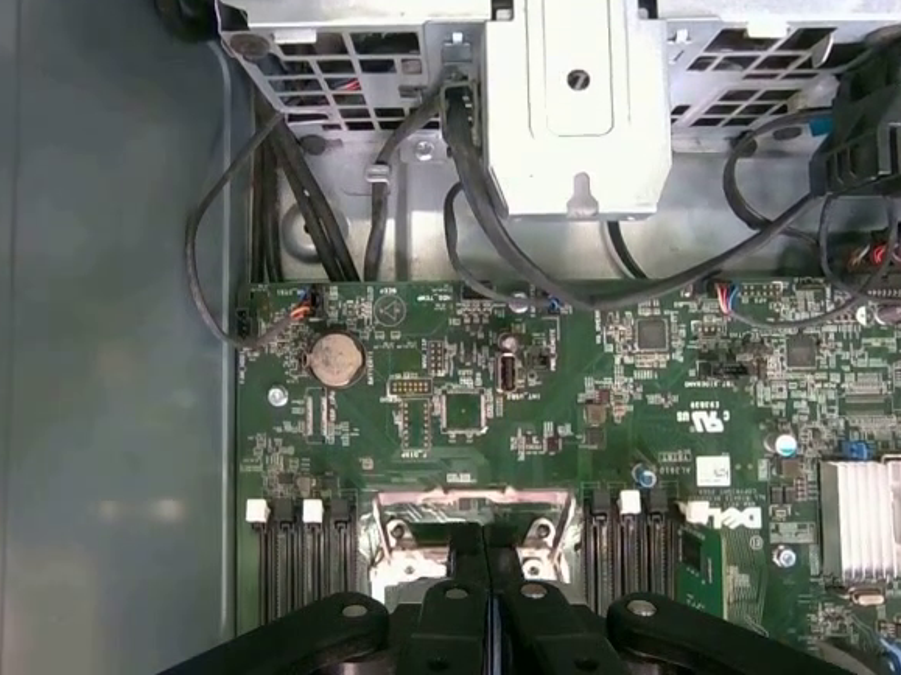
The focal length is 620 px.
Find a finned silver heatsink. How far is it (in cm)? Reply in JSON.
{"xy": [881, 517], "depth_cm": 22.6}
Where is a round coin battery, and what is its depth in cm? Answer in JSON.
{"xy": [335, 360], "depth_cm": 23.5}
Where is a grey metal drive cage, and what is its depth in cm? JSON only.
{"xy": [579, 69], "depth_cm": 16.3}
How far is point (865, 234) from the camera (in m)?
0.241
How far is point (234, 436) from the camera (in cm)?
24.0
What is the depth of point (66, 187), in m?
0.134
